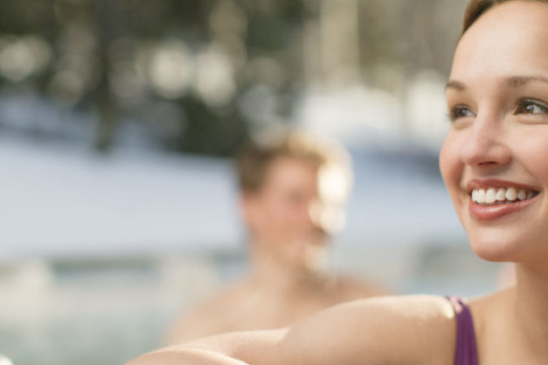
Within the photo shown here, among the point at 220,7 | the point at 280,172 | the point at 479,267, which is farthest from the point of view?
the point at 220,7

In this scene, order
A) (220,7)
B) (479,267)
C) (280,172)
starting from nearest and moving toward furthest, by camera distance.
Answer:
(280,172)
(479,267)
(220,7)

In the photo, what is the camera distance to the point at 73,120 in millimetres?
9269

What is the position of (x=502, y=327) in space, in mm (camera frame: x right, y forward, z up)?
(287, 1063, -183)

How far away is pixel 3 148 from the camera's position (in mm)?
8304

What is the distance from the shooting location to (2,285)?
12.0 feet

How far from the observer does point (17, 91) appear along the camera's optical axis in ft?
28.9

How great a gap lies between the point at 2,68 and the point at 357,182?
4161 millimetres

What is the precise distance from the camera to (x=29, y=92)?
29.0 ft

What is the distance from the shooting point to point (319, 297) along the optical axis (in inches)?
95.2

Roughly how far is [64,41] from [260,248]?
678 centimetres

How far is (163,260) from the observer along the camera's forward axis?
4134 mm

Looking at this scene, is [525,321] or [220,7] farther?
[220,7]

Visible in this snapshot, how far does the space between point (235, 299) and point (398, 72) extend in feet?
29.1

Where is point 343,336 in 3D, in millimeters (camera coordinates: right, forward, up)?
(83, 1023, -186)

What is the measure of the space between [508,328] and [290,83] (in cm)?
800

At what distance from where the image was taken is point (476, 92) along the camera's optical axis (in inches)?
36.5

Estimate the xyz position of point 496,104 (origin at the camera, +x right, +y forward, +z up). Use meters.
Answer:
(0.24, 0.91, 0.08)

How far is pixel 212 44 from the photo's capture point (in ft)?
29.3

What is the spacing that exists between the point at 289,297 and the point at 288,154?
411 millimetres

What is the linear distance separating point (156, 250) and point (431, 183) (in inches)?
210

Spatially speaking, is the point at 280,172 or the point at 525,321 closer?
the point at 525,321
